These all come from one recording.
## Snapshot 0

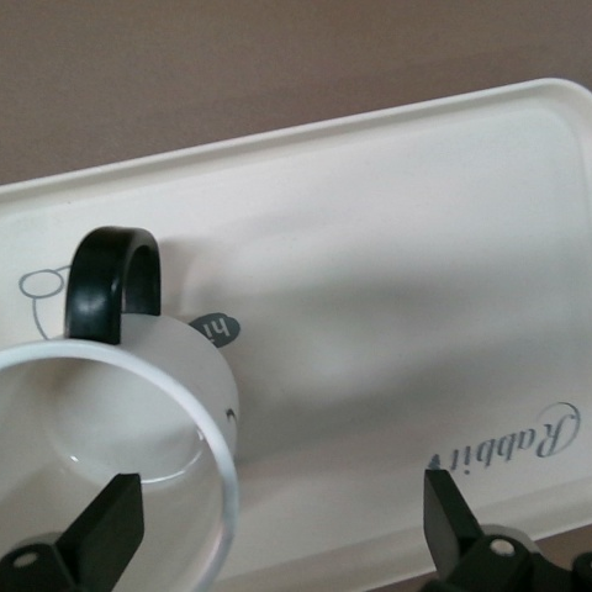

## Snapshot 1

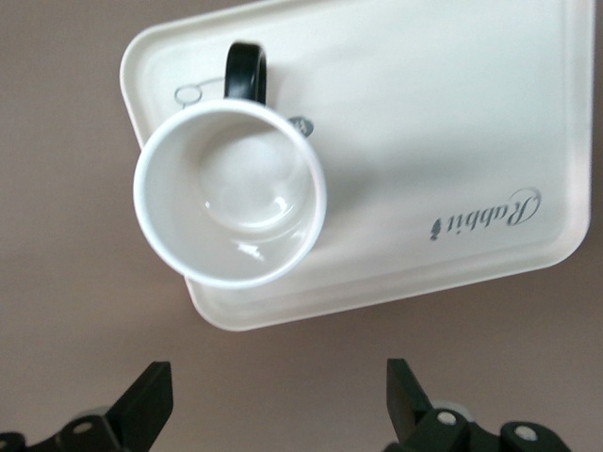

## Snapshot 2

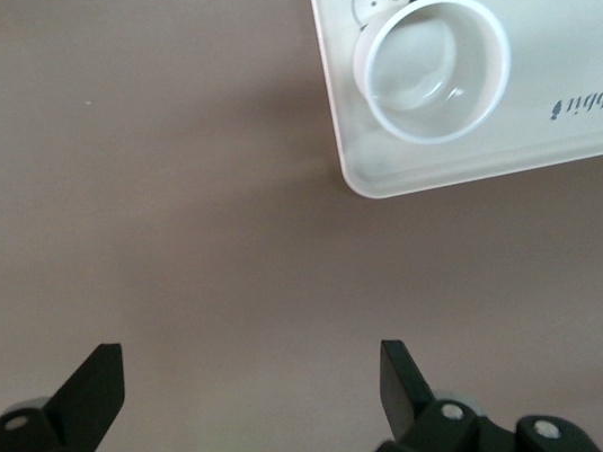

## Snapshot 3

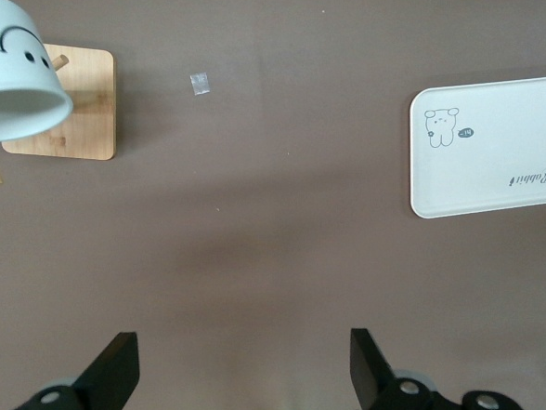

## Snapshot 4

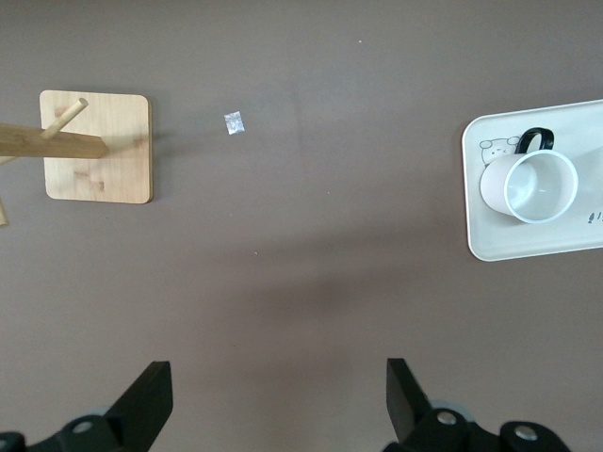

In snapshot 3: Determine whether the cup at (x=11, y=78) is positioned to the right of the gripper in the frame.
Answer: no
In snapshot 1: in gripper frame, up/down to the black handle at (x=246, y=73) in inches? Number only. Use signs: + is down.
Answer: -5.4
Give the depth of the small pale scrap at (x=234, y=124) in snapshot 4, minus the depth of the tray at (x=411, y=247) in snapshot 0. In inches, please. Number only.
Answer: 12.6
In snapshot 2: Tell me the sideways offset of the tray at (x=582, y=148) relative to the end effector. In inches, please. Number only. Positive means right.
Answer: +11.0
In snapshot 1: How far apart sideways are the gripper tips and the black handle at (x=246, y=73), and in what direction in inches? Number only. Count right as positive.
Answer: -0.7
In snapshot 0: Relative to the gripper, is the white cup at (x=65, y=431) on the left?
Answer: yes
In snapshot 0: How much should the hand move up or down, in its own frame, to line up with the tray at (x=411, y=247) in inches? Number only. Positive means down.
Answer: -3.2
